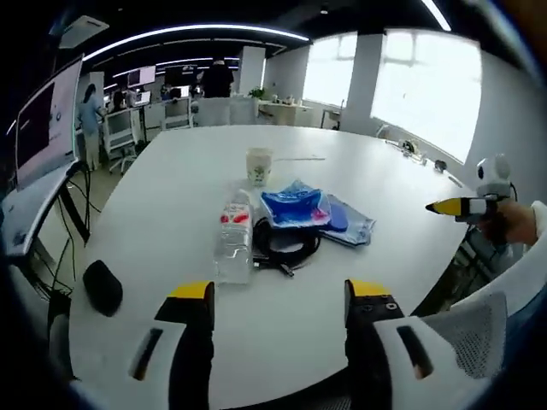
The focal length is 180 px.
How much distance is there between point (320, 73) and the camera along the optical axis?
332.1 cm

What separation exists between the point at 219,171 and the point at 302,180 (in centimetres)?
24.2

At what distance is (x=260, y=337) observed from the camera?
6.66 inches

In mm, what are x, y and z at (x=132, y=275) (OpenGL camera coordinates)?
(-228, -112, -193)

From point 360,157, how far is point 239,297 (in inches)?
31.56

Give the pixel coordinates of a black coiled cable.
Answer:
(284, 246)

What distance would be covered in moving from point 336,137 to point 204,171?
916mm

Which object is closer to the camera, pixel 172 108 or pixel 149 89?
pixel 172 108

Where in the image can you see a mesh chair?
(461, 329)

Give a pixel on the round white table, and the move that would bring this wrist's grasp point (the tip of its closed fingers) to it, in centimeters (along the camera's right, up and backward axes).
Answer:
(171, 179), offset (-29.4, 11.5, -30.3)

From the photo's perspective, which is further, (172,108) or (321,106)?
(321,106)

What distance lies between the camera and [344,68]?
105.95 inches

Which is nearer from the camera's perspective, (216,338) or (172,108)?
(216,338)

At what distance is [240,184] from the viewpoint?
443 mm

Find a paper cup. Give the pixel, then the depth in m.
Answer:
(257, 166), 0.412 m

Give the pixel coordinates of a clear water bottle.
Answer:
(233, 241)

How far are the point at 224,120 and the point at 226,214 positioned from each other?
1.13 meters

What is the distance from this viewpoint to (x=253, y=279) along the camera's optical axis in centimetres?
23.8

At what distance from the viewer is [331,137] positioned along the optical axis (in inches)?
40.93

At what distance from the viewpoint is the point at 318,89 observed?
11.654 feet

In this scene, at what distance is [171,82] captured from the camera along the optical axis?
2.22 m

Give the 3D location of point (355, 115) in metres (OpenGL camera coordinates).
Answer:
(1.331, 1.549, -2.713)
